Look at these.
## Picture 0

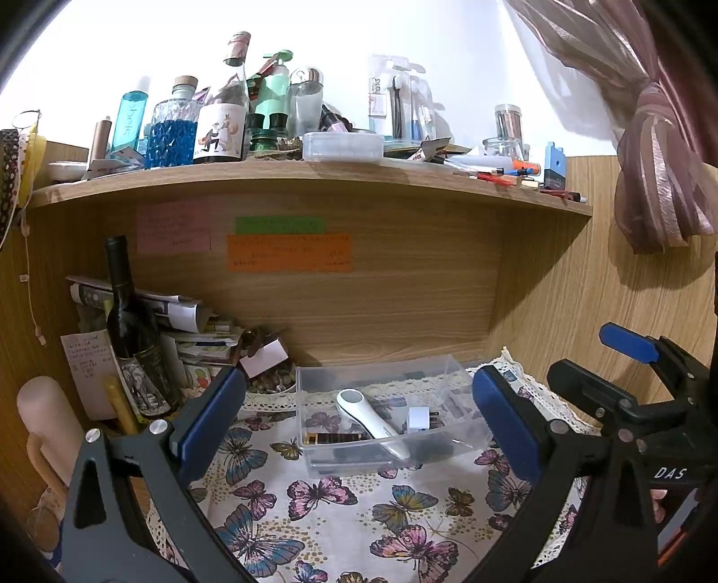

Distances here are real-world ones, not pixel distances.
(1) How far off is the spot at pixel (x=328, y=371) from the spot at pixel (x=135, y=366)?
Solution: 27.6 cm
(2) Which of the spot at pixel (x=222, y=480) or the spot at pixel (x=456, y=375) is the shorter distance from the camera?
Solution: the spot at pixel (x=222, y=480)
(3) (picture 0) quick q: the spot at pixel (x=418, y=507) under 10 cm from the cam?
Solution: no
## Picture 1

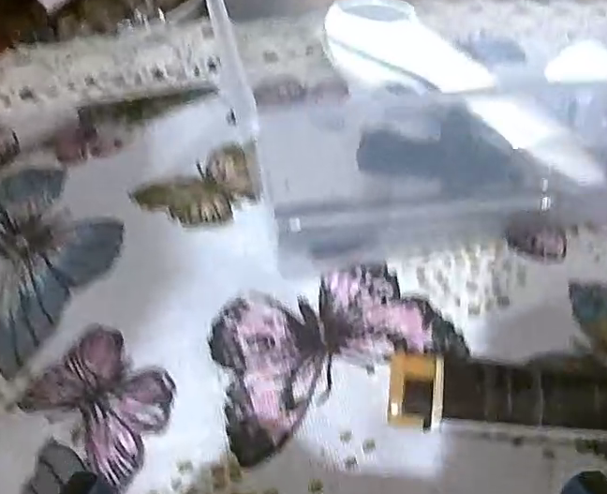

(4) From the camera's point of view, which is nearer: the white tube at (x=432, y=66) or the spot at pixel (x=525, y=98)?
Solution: the spot at pixel (x=525, y=98)
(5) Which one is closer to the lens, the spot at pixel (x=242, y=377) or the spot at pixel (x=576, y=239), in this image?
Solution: the spot at pixel (x=242, y=377)
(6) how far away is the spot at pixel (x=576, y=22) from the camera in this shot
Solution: 32.7 cm
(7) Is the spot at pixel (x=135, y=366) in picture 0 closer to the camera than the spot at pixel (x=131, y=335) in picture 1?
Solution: no
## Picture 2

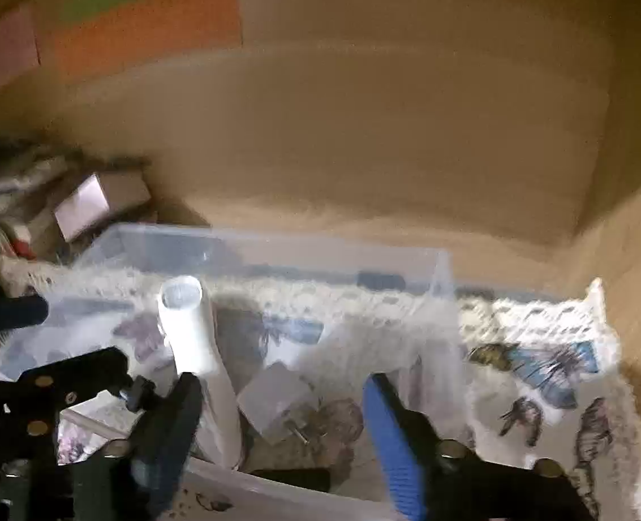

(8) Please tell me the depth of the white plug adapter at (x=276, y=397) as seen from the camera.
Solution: 17.3 cm
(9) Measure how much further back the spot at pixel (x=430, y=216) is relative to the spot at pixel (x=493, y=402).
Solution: 10.5 cm
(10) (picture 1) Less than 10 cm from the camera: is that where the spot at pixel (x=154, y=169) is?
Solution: no
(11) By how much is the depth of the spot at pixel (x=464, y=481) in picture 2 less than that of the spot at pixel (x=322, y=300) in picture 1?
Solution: 12.2 cm
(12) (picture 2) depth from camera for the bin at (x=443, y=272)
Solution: 19.9 cm
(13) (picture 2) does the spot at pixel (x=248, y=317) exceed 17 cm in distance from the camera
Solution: yes
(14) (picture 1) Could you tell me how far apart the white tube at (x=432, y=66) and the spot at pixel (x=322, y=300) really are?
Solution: 12.0 cm
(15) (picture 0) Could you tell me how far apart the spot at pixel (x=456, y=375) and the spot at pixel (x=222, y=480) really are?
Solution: 37.7 cm
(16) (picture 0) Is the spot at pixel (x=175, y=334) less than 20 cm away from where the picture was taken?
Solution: no
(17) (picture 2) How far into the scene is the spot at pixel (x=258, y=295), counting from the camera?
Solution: 28.2 cm
